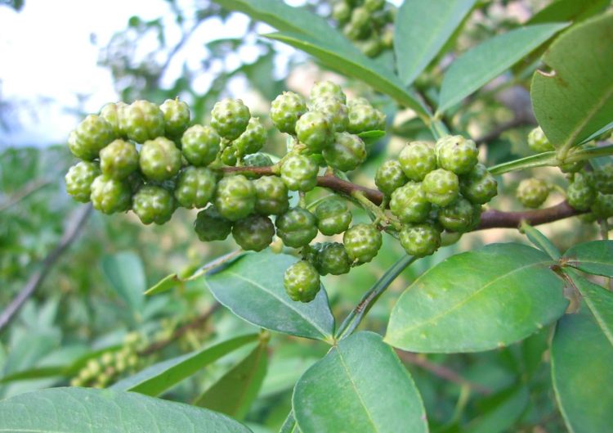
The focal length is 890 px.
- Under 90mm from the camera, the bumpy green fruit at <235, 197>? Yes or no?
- No
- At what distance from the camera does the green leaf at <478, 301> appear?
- Approximately 112mm.
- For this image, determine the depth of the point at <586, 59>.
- 110mm, roughly.
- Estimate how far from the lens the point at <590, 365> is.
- It's roughly 107mm from the lens.
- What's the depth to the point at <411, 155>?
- Around 124mm.
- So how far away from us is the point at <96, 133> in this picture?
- Looks like 115mm.
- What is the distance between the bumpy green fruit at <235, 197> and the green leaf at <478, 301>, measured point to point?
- The distance is about 34mm.
